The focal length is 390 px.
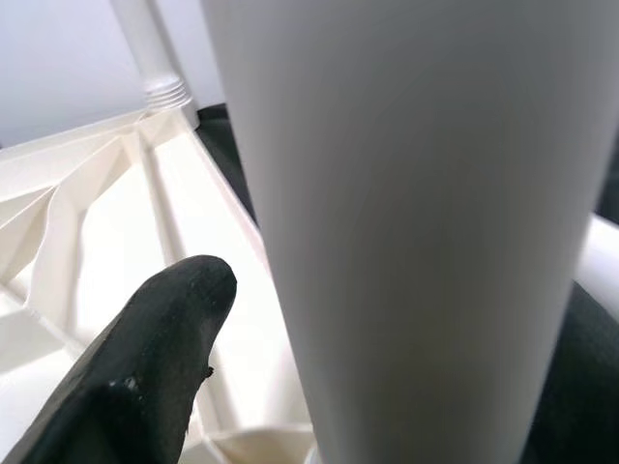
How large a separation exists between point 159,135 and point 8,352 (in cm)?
32.3

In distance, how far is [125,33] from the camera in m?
0.482

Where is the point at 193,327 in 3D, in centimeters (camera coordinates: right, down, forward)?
(-2.2, 1.9, 7.4)

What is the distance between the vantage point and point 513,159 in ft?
0.146

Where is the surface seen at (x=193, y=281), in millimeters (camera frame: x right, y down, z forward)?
(-24, 12, 82)

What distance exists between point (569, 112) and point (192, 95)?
1.783ft

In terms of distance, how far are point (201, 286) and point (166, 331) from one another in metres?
0.016

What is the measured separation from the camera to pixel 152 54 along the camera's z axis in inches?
19.51

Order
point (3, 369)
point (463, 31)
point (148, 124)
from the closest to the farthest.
point (463, 31), point (3, 369), point (148, 124)

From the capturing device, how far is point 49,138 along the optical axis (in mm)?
465

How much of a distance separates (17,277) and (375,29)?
286 mm

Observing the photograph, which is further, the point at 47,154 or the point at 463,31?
the point at 47,154

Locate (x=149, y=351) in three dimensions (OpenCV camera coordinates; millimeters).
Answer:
(-26, 20, 62)

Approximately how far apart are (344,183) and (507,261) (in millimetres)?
26

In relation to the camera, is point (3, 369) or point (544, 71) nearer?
point (544, 71)

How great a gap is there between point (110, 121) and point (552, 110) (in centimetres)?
52.7

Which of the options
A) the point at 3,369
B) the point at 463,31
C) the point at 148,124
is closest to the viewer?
the point at 463,31

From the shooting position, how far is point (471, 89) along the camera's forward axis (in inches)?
1.54

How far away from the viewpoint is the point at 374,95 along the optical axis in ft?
0.131

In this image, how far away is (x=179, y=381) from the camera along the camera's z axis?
0.066 metres

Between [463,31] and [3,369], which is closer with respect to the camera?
[463,31]

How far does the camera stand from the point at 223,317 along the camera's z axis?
0.089 m

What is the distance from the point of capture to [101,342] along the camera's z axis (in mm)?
63
